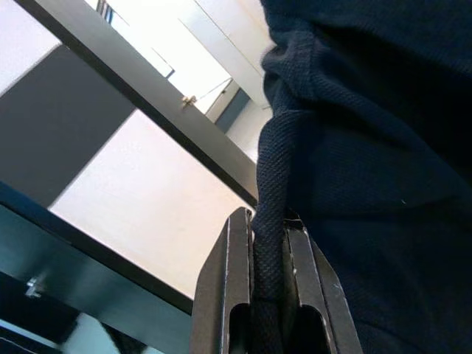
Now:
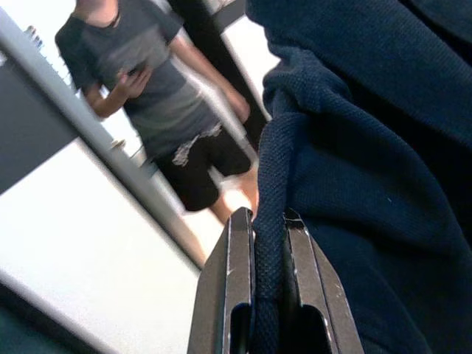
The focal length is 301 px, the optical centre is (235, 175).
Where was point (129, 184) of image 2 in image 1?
[194, 148]
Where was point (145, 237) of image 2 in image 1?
[216, 201]
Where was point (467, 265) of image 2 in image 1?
out of view
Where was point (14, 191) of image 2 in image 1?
[90, 168]
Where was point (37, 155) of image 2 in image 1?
[105, 132]
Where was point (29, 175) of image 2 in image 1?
[100, 152]
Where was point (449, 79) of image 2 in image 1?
out of view
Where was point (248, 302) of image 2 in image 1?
on the gripper
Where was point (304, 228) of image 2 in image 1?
on the gripper
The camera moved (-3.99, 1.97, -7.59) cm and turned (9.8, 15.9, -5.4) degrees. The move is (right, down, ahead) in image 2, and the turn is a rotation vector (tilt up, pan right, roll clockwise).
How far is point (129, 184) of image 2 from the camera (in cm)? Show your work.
Same point in image 1: (194, 148)
Lens distortion: small
Corrected for the turn = (194, 148) rotated by (-9.8, -15.9, 5.4) degrees = (104, 192)
Disparity in x = 104 − 129 = -25 px
Pixels from centre = 104 − 235 = -131 px
Depth = (focal length × move right − pixels from centre × move ahead) / disparity = (301 × (-3.99) − (-131) × (-7.59)) / (-25) = (-1200.99 − 994.29) / (-25) = -2195.28 / (-25) = 87.8 cm
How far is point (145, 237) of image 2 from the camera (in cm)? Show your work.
Same point in image 1: (216, 201)
Lens distortion: small
Corrected for the turn = (216, 201) rotated by (-9.8, -15.9, 5.4) degrees = (121, 251)
Disparity in x = 121 − 145 = -24 px
Pixels from centre = 121 − 235 = -114 px
Depth = (focal length × move right − pixels from centre × move ahead) / disparity = (301 × (-3.99) − (-114) × (-7.59)) / (-24) = (-1200.99 − 865.26) / (-24) = -2066.25 / (-24) = 86.1 cm
